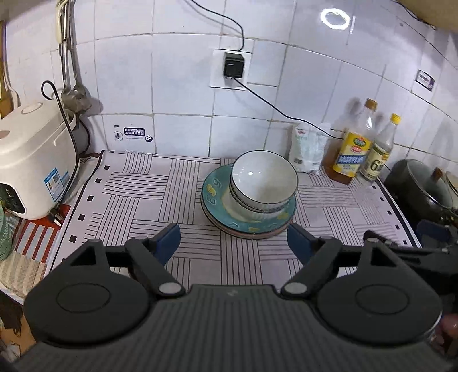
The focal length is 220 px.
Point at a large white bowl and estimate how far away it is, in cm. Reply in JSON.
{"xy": [264, 180], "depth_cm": 41.7}
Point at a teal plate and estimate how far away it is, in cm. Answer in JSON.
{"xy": [217, 181], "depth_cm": 48.6}
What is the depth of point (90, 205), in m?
0.42
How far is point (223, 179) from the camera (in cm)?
49.6
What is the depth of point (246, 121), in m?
0.55
